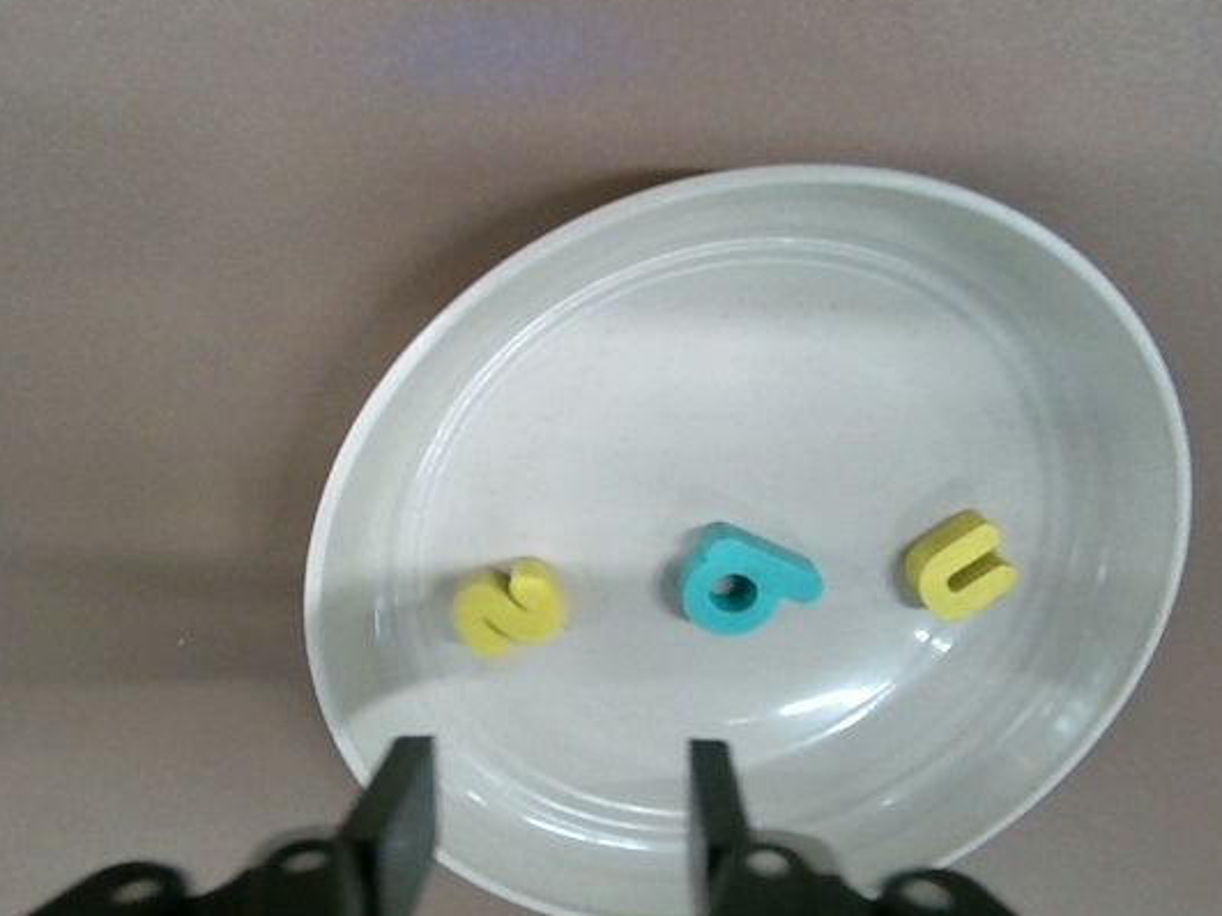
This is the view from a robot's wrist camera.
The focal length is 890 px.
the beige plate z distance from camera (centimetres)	19.3
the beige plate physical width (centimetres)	19.2
